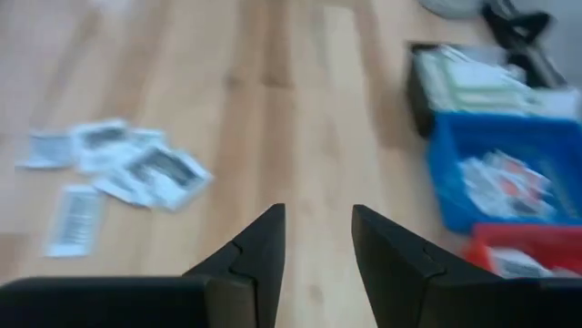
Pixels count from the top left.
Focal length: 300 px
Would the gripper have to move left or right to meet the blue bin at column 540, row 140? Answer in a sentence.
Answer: Relative to the gripper, the blue bin at column 540, row 140 is on the right.
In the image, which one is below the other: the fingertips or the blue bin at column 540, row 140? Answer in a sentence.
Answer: The fingertips appear below the blue bin at column 540, row 140 in the image.
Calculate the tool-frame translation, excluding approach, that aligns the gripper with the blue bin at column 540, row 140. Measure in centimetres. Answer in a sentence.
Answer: To line the gripper up with the blue bin at column 540, row 140 in its own frame, it should move 25.5 centimetres to the right and 2.9 centimetres down.
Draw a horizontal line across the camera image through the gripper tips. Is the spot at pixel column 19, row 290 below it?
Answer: Yes.
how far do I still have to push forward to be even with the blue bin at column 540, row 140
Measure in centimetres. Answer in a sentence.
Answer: The forward distance from the fingertips along the gripper's pointing direction to the blue bin at column 540, row 140 is 20.7 centimetres.
